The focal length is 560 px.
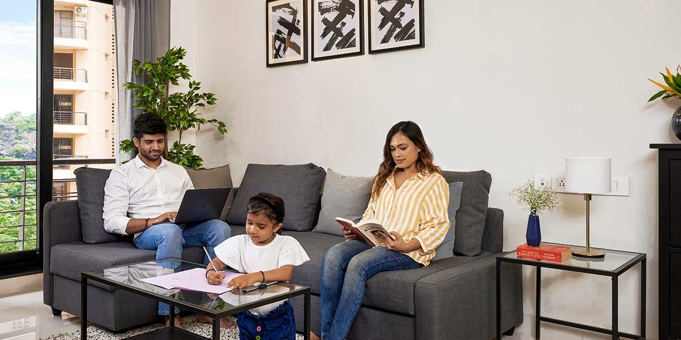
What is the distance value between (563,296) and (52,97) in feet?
11.9

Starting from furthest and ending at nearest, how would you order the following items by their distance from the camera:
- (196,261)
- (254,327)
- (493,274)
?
(196,261) > (493,274) > (254,327)

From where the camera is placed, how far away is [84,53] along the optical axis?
4.30 meters

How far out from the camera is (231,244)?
2.20m

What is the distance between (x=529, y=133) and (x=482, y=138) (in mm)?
273

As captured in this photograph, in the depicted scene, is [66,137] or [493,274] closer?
[493,274]

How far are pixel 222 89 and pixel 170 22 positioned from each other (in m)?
0.71

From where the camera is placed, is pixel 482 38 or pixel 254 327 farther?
pixel 482 38

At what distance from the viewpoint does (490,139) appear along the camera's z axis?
321 centimetres

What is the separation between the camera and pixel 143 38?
438 centimetres

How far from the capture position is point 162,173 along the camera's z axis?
10.9 feet

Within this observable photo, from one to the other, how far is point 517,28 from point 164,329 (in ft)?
7.80

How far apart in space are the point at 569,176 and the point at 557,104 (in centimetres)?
55

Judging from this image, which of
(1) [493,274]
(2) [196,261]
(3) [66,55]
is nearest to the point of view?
(1) [493,274]

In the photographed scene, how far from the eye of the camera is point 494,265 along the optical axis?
9.13 feet

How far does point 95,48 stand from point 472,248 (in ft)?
10.7

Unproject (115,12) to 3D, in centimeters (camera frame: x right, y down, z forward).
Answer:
(-172, -120, 427)

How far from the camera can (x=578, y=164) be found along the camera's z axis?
2549mm

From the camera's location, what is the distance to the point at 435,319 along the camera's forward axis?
2351mm

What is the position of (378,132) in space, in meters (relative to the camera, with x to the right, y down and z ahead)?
(0.25, -0.24, 3.69)

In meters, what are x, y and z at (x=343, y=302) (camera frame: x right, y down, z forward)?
(0.01, 0.59, 2.49)

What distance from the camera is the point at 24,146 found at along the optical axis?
4.01 m

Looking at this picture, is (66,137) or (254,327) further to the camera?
(66,137)
